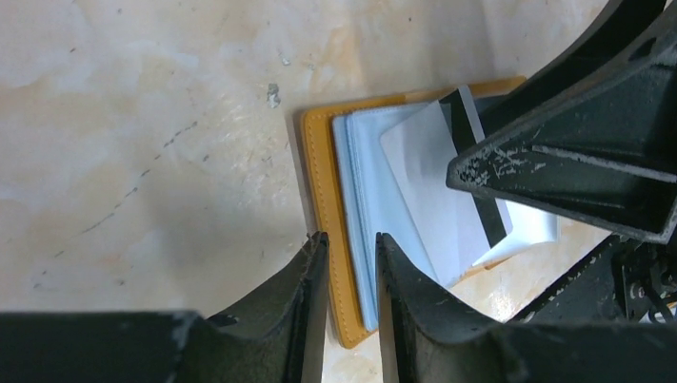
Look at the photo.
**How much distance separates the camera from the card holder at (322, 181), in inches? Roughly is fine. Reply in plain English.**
In camera coordinates, the card holder at (322, 181) has a depth of 7 in.

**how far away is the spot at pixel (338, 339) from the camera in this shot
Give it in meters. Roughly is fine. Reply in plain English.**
Along the camera's viewing axis, the spot at pixel (338, 339) is 0.18 m out.

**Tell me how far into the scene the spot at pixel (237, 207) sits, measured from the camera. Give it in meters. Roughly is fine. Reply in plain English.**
From the lens, the spot at pixel (237, 207) is about 0.15 m away.

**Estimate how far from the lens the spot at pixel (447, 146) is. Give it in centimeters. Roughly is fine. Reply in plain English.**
The range from the camera to the spot at pixel (447, 146) is 20 cm.

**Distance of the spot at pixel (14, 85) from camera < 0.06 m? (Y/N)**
N.

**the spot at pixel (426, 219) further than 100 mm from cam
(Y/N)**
Y.

